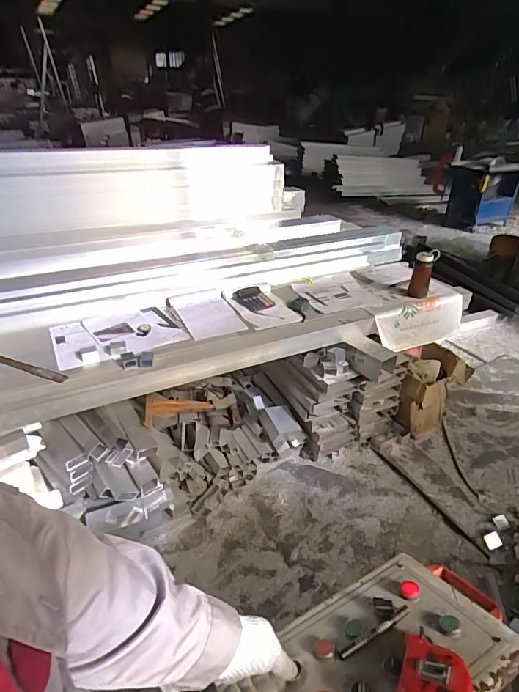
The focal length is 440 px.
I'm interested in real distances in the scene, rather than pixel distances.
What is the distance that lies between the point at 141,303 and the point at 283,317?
1.862ft

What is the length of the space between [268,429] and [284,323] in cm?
44.9

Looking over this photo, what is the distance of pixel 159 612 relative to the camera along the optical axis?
1.523 feet

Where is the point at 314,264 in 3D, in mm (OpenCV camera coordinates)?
(257, -381, 2054)

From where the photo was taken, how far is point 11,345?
1.480 m

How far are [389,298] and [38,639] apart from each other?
176.7 centimetres

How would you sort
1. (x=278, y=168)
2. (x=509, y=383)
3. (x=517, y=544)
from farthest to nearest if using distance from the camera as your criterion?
(x=278, y=168) → (x=509, y=383) → (x=517, y=544)

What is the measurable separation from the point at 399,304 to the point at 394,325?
128 millimetres

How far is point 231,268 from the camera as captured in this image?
200.2 centimetres

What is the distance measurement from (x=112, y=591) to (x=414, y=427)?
1790 millimetres

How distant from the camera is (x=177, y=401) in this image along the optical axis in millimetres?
1793

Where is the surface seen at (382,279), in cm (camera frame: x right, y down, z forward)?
(57.3, -30.9, 203.6)

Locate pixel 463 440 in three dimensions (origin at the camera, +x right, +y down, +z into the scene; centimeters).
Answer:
(94.9, 43.8, 202.8)

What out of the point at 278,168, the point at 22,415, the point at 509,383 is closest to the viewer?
the point at 22,415

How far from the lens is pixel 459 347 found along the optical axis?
262.1 cm

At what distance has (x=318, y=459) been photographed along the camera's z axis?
1910mm

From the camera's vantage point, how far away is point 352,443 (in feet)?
6.348

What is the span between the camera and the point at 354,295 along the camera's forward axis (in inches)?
72.05

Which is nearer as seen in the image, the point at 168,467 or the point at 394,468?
the point at 168,467

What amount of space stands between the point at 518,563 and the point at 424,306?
38.75 inches

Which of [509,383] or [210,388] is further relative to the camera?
[509,383]

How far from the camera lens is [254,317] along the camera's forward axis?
1.680 metres
